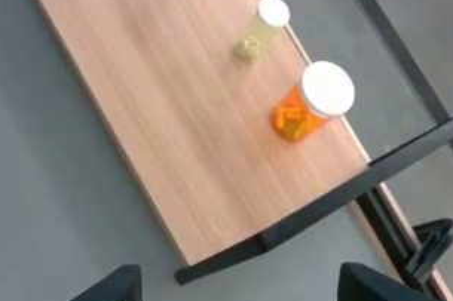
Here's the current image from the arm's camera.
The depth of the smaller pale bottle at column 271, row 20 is three hundred seventy-five millimetres.
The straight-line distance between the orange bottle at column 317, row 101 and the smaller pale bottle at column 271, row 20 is seventy-four millimetres.
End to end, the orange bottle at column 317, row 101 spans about seventy millimetres.
